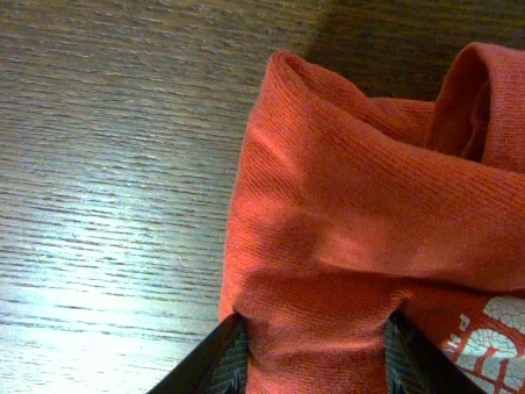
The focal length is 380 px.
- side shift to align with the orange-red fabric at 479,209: Right 3.1 cm
